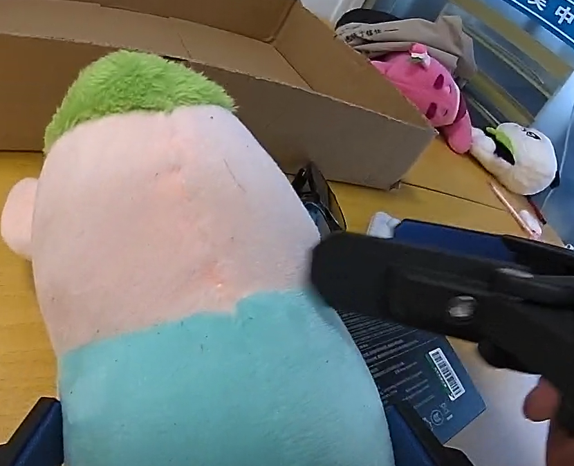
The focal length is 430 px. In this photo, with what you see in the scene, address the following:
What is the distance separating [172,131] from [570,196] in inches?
34.60

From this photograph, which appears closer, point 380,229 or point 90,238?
point 90,238

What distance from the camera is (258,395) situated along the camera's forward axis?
0.09 meters

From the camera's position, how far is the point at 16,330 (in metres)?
0.16

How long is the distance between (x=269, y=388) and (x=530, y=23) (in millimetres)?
1008

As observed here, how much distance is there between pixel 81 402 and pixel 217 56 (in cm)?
44.4

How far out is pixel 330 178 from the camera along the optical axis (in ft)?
1.18

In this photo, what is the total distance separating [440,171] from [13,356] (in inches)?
20.82

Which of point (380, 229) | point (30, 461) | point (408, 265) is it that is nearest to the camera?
point (30, 461)

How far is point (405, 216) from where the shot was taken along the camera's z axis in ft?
1.30

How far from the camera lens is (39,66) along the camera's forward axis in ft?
0.62

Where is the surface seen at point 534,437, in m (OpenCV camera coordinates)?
(0.205, 0.154, 0.270)

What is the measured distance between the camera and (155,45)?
0.41 m

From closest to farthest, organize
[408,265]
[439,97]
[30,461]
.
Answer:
[30,461] → [408,265] → [439,97]

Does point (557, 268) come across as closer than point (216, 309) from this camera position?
No

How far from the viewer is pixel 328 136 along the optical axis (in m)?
0.31

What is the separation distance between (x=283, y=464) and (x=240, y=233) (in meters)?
0.06

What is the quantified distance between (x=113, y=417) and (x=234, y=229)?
0.183 feet

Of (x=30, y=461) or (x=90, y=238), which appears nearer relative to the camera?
(x=30, y=461)

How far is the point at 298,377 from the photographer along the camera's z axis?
0.310 ft

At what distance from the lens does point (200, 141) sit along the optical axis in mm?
117

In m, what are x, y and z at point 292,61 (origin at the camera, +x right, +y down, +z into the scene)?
(0.013, -0.237, 0.557)

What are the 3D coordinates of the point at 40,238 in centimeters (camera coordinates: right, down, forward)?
(-7.2, 0.1, 11.0)
